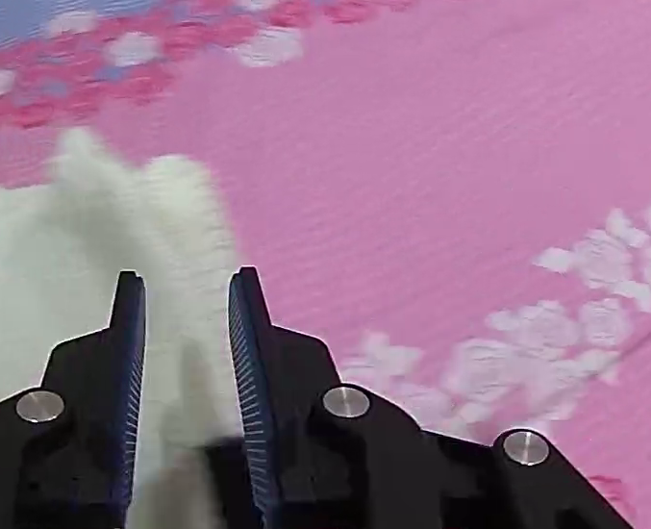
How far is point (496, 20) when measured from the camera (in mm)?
293

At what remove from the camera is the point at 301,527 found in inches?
3.01

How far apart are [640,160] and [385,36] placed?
147 mm

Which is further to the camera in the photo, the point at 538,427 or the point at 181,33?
the point at 181,33

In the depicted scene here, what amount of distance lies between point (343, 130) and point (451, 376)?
122 mm

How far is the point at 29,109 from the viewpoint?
31.8 cm

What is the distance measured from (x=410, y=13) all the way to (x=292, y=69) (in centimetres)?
7.6

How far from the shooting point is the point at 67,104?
1.036 feet

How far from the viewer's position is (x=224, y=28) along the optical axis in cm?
31.4

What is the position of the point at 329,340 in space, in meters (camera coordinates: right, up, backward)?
(0.002, -0.026, -0.206)

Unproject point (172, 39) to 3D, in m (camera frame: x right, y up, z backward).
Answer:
(-0.086, 0.129, -0.318)

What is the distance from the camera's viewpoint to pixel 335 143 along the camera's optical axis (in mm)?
256

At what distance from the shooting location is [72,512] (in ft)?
0.223

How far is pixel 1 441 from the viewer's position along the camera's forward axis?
2.75 inches

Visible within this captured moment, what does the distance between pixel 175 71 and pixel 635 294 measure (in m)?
0.249

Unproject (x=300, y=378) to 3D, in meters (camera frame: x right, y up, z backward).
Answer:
(-0.003, -0.018, -0.094)

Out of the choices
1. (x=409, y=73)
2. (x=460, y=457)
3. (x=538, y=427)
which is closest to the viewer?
(x=460, y=457)

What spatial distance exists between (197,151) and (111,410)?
19.6cm

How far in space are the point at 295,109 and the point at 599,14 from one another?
0.184 metres

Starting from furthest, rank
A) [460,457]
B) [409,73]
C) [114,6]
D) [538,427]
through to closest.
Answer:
1. [114,6]
2. [409,73]
3. [538,427]
4. [460,457]

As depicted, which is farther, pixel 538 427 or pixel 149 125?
pixel 149 125

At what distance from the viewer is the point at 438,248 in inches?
8.72

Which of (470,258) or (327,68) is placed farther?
(327,68)
